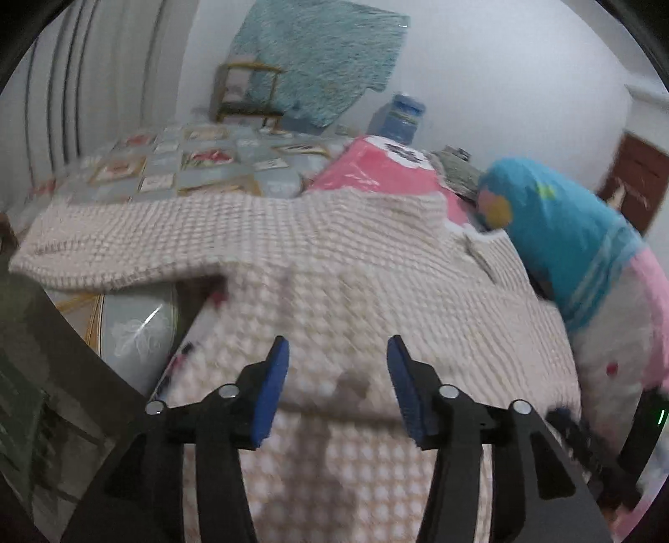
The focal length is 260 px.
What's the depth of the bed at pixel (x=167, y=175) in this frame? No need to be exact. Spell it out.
fourteen inches
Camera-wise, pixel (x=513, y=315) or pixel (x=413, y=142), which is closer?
pixel (x=513, y=315)
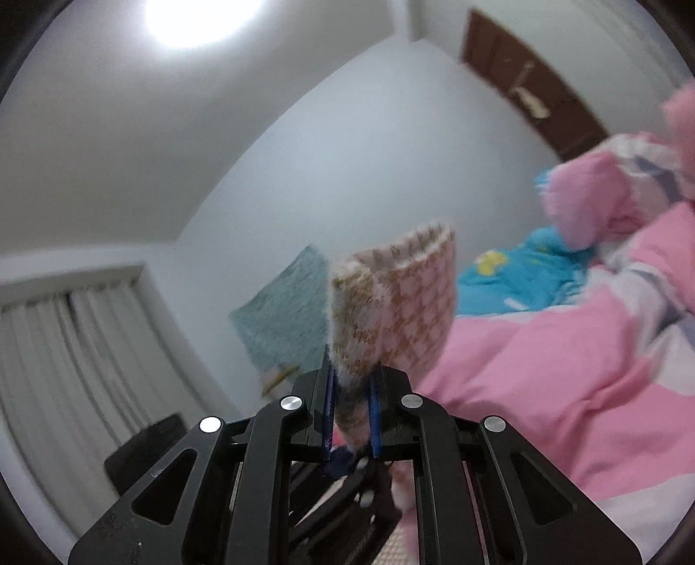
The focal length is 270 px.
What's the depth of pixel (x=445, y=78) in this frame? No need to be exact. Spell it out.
sixty-seven inches
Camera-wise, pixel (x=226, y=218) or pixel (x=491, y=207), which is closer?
pixel (x=491, y=207)
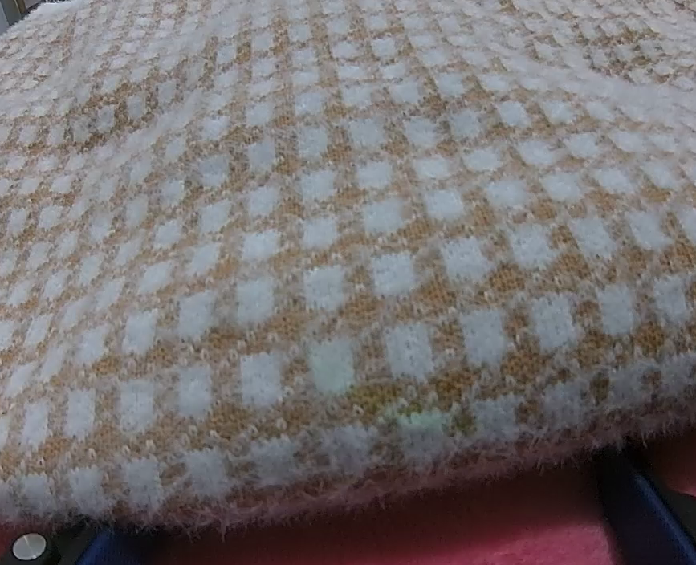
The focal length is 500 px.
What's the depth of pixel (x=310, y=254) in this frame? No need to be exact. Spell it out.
three inches
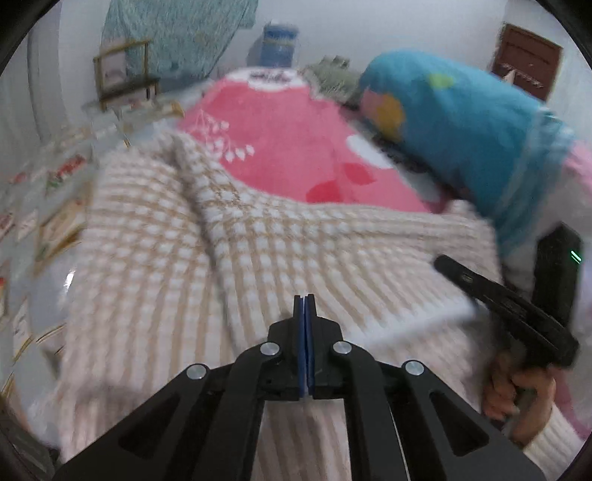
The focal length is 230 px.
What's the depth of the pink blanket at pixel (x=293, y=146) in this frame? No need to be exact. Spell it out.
twelve inches
